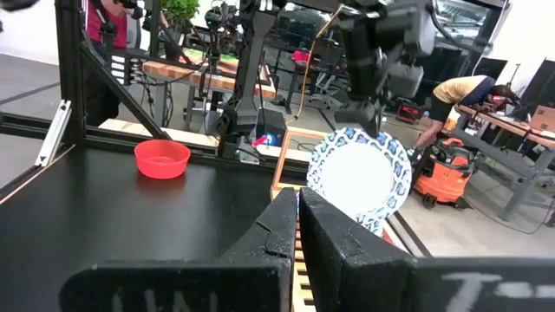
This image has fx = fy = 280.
depth from camera for the point at (83, 113)
(Unit: millimetres) -> 619 mm
Estimate depth: the point at (199, 207). (Unit: millimetres) -> 537 mm
camera to the point at (176, 214) distance pls
(Unit: millimetres) -> 504 mm
does the point at (217, 77) sit further than 1900 mm away from the lens
Return a boolean. -> false
What depth would a depth sensor at the camera report for the point at (423, 192) (millimetres)? -> 2431 mm
Estimate the camera's range to the point at (453, 151). (Unit: millimetres) -> 2296 mm
